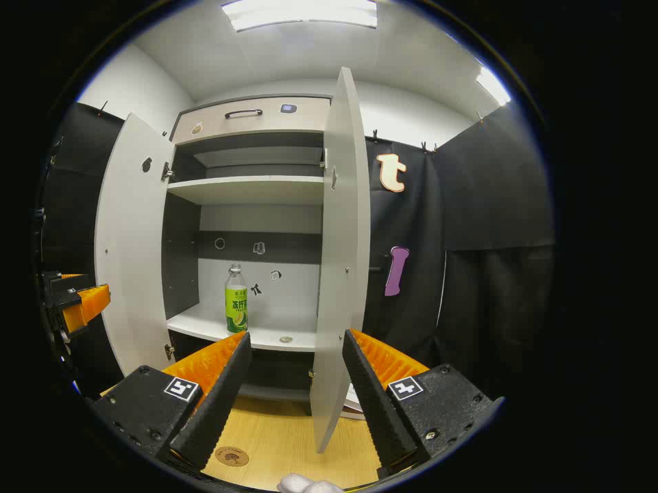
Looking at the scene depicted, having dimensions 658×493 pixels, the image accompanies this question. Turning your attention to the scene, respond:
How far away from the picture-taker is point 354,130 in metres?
0.223

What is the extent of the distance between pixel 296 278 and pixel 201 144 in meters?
0.604

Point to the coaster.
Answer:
(232, 456)

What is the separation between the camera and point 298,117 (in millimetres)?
458

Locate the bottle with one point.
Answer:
(236, 301)

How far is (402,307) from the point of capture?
1.099 metres

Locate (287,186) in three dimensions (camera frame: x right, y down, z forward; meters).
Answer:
(-0.096, -0.168, 0.481)

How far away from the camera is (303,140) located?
52.8 centimetres

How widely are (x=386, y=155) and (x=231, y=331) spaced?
4.240ft

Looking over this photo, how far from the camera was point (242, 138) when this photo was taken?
49.0cm

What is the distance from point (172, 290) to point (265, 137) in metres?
0.597

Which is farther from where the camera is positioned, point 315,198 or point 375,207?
point 375,207

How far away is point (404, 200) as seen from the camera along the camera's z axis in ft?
3.725

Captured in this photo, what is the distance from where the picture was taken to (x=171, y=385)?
0.046 metres

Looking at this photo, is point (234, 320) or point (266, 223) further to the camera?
point (266, 223)

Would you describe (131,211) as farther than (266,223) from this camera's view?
No

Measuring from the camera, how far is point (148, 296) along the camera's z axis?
36.0cm

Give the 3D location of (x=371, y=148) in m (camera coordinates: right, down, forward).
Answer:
(0.294, -0.689, 1.116)

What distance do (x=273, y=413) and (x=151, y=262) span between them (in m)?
0.645
